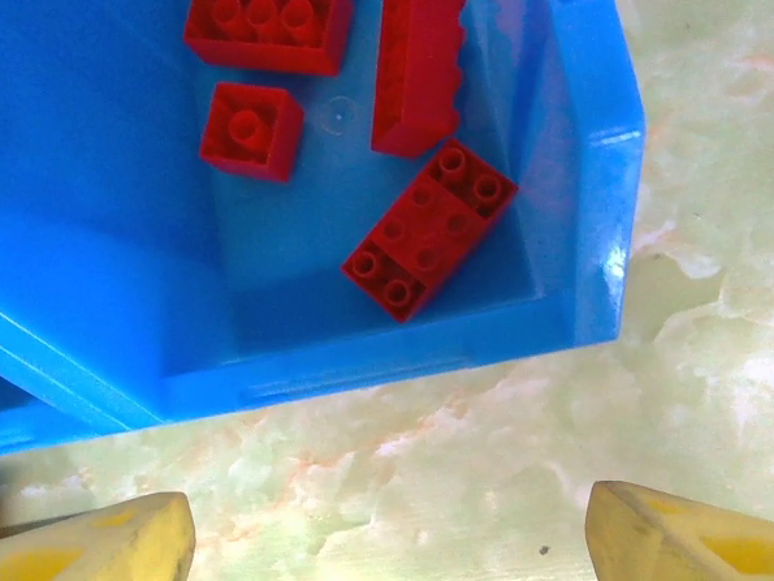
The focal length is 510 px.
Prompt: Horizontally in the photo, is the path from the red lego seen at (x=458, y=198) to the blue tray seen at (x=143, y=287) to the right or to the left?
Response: Left.

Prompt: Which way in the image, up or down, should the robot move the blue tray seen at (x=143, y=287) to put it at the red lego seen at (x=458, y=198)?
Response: Up.

